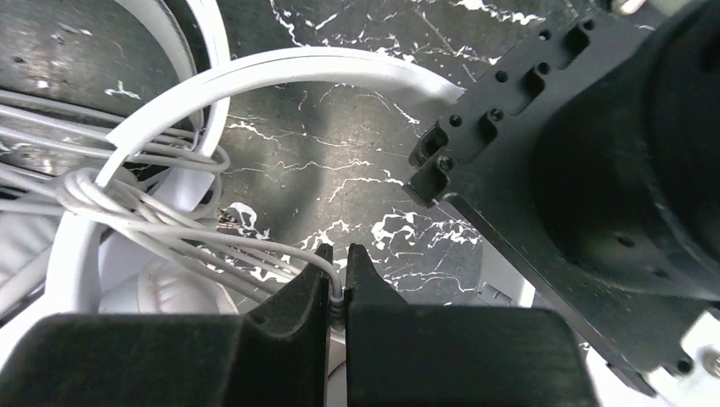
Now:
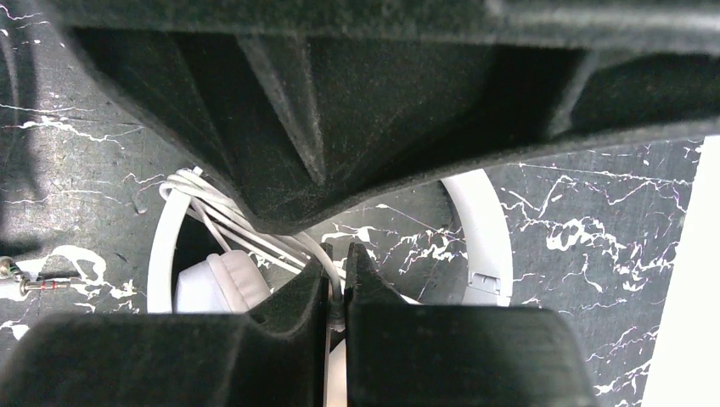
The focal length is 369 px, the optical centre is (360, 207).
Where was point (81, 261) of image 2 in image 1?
[243, 213]
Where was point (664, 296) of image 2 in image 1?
hidden
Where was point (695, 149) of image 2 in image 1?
hidden
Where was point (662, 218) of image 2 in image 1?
hidden
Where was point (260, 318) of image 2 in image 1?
on the gripper
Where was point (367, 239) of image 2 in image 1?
[411, 221]
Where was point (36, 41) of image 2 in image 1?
hidden
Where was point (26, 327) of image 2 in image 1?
[208, 250]
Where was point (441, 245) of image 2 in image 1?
[458, 231]
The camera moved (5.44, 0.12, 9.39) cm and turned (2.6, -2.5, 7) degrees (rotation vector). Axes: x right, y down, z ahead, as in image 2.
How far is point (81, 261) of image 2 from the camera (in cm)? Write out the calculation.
Same point in image 1: (243, 213)
Lens distortion: small
Corrected for the turn = (243, 213) rotated by (-2.6, 2.5, -7) degrees = (263, 243)
Parallax in x = 263 - 81 = 182 px
Pixels from centre = 263 - 360 = -97 px
Depth = (focal length × move right - pixels from centre × move ahead) / parallax = (369 × 5.44 - (-97) × 9.39) / 182 = (2007.36 - (-910.83)) / 182 = 2918.19 / 182 = 16.0 cm
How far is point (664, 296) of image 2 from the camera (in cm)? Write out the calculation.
Same point in image 1: hidden, so can't triangulate
Estimated depth ≈ 37.8 cm
